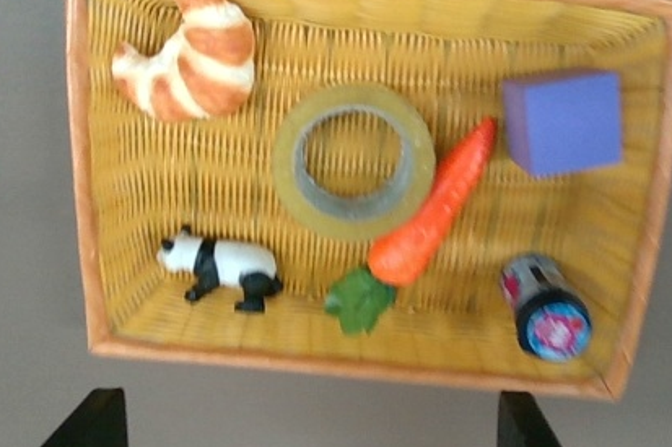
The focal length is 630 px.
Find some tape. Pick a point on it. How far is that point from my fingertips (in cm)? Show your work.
Where the fingertips would meet: at (312, 428), depth ~ 16.4 cm
Tape: at (363, 216), depth ~ 45.1 cm
Ahead = object depth - fingertip depth = 45.1 - 16.4 = 28.7 cm
Right of the fingertips ~ 1.9 cm
Down from the fingertips ~ -4.3 cm
Straight-line distance = sqrt(ahead**2 + right**2 + down**2) = sqrt(28.7**2 + 1.9**2 + (-4.3)**2) = 29.1 cm
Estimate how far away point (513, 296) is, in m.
0.456
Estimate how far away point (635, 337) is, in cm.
44.6
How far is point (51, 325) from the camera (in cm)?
52.2
